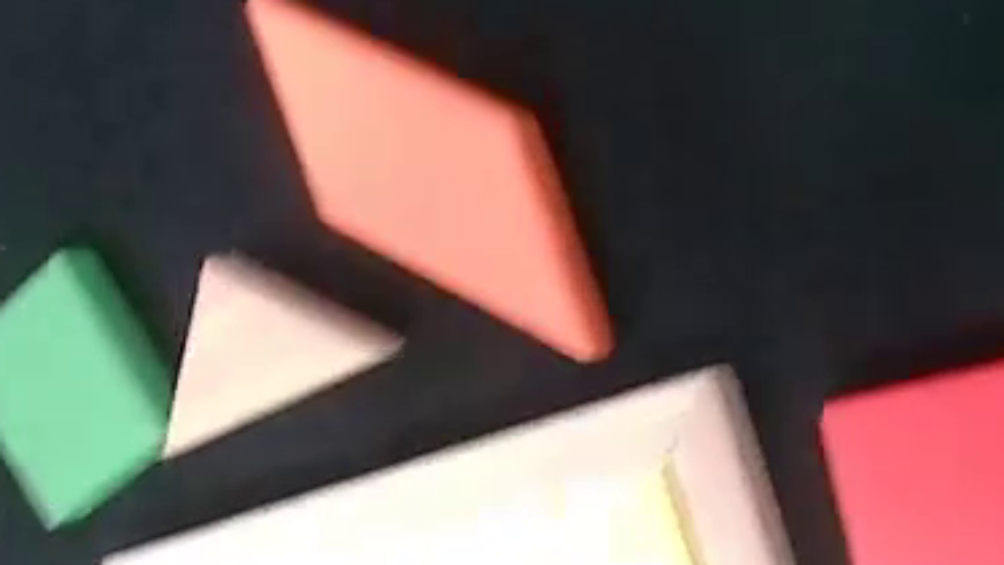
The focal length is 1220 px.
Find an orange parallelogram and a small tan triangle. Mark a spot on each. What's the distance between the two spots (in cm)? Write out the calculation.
Orange parallelogram: pixel (423, 170), depth ≈ 18.0 cm
Small tan triangle: pixel (262, 345), depth ≈ 19.8 cm
Offset across the image ≈ 3.8 cm
Depth offset = 19.8 − 18.0 = 1.8 cm
Total distance = √(offset across the image² + depth offset²) = √(3.8² + 1.8²) = 4.2 cm
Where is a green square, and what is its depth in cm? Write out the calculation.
Position in the image: (60, 383)
Edge pixels: (10, 297), (131, 481)
Apparent size = √((131 − 10)² + (481 − 297)²) = 220 px
Actual size ≈ 3.8 cm
Distance from the camera = focal length × actual size ÷ apparent size = 1220 × 3.8 ÷ 220 = 21.1 cm
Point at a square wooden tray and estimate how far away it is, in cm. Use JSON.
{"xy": [407, 509], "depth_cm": 19.4}
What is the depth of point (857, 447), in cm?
16.7
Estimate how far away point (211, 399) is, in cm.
20.4
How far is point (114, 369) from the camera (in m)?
0.21
